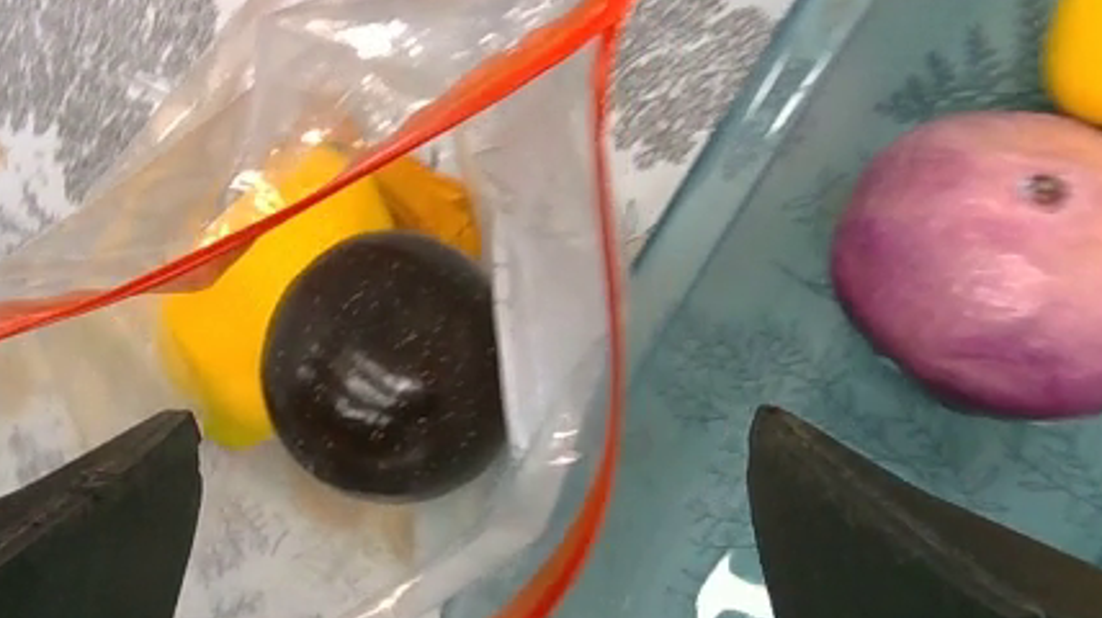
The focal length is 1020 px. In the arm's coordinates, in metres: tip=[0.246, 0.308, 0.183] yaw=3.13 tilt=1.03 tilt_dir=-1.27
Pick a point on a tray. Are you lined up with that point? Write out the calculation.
Tray: at (663, 567)
Where the gripper would land, going straight down: (742, 413)
Gap right in the picture ≈ -0.025 m
Gap up in the picture ≈ -0.047 m
Picture right, in the arm's axes = (cos(yaw), sin(yaw)) = (cos(3.13), sin(3.13)) = (-1.000, 0.012)
Picture up, in the arm's axes = (-sin(yaw), cos(yaw)) = (-0.012, -1.000)
Move = gap right × picture right + gap up × picture up = -0.025 × (-1.000, 0.012) + (-0.047) × (-0.012, -1.000) = (0.026, 0.047) m
Goal = tip + move = (0.246, 0.308) + (0.026, 0.047) = (0.272, 0.355) m
Length of the move = √(0.026² + 0.047²) = 0.054 m
Lined up (within 0.02 m)? 0.054 ≥ 0.02, so no
